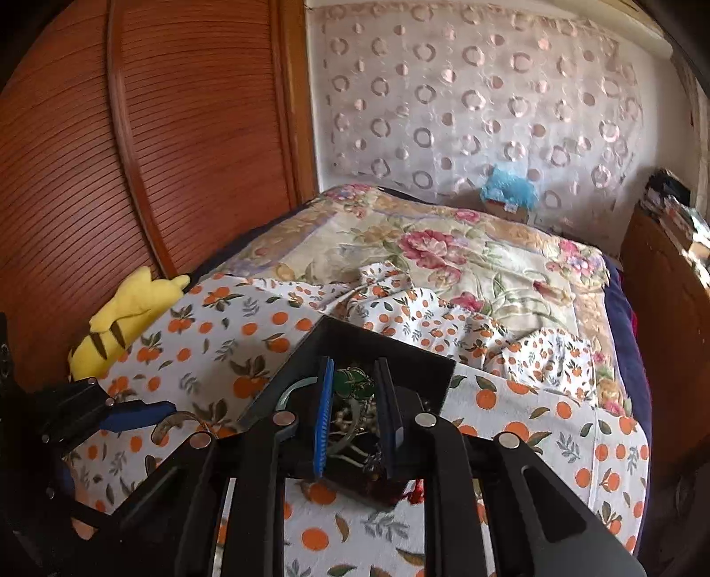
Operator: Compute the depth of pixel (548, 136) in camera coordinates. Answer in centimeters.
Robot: 116.7 centimeters.
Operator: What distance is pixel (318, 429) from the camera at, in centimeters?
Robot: 7.5 centimeters.
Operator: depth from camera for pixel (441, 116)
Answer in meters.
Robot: 1.450 meters.
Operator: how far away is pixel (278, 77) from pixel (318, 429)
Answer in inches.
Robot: 50.6 inches.
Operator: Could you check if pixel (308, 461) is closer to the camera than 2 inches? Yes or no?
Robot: No.
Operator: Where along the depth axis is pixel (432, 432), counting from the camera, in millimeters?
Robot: 72 millimeters.
